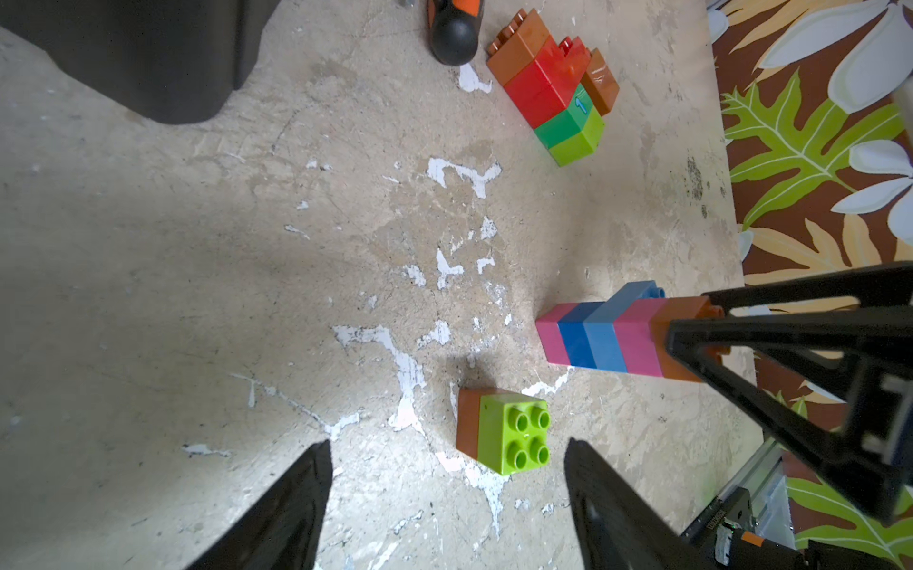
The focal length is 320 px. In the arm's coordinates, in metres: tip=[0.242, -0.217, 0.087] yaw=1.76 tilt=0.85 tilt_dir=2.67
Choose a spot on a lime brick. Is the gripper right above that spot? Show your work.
Lime brick: at (515, 420)
Spot straight below the gripper: (364, 411)
Error right in the image: about 0.060 m
Error up in the image: about -0.004 m
Image right, in the arm's axes = (cos(yaw), sin(yaw)) = (cos(1.76), sin(1.76)) = (-0.188, 0.982)
Image up, in the arm's axes = (-sin(yaw), cos(yaw)) = (-0.982, -0.188)
Move = error right * image right + error up * image up = 0.060 * (-0.188, 0.982) + (-0.004) * (-0.982, -0.188) = (-0.007, 0.060) m
Goal = tip + move = (0.242, -0.217) + (-0.007, 0.060) = (0.235, -0.157) m
Distance to move = sqrt((-0.007)^2 + 0.060^2) = 0.060 m
Lined up (within 0.02 m)? 0.060 >= 0.02, so no
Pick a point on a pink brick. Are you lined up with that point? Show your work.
Pink brick: at (547, 323)
Spot straight below the gripper: (364, 411)
Error right in the image: about 0.124 m
Error up in the image: about 0.041 m
Image right, in the arm's axes = (cos(yaw), sin(yaw)) = (cos(1.76), sin(1.76)) = (-0.188, 0.982)
Image up, in the arm's axes = (-sin(yaw), cos(yaw)) = (-0.982, -0.188)
Move = error right * image right + error up * image up = 0.124 * (-0.188, 0.982) + 0.041 * (-0.982, -0.188) = (-0.064, 0.114) m
Goal = tip + move = (0.242, -0.217) + (-0.064, 0.114) = (0.178, -0.103) m
Distance to move = sqrt((-0.064)^2 + 0.114^2) = 0.131 m
Lined up (within 0.02 m)? 0.131 >= 0.02, so no
